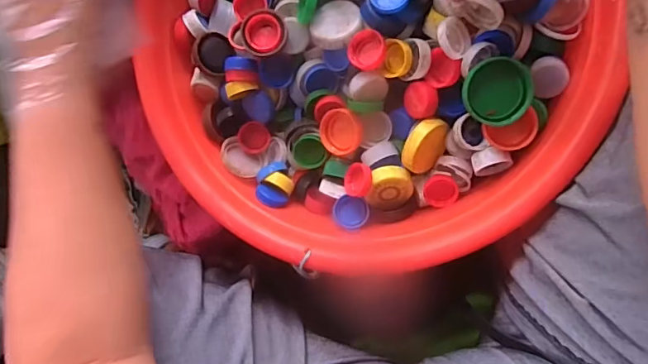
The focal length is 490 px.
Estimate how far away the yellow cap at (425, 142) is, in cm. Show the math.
Edge pixels: (438, 118), (411, 172)
Real span ≈ 5.0 cm
Span in the image = sqrt((438 - 411)^2 + (172 - 118)^2) = 60 px
Distance = focal length * real span / span in the image = 490 * 5.0 / 60 = 40.8 cm
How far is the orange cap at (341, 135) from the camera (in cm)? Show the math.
Edge pixels: (341, 108), (341, 157)
Real span ≈ 4.2 cm
Span in the image = 157 - 108 = 49 px
Distance = focal length * real span / span in the image = 490 * 4.2 / 49 = 42.0 cm
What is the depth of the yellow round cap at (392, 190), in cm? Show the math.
Edge pixels: (367, 193), (413, 193)
Real span ≈ 3.9 cm
Span in the image = 413 - 367 = 46 px
Distance = focal length * real span / span in the image = 490 * 3.9 / 46 = 41.5 cm
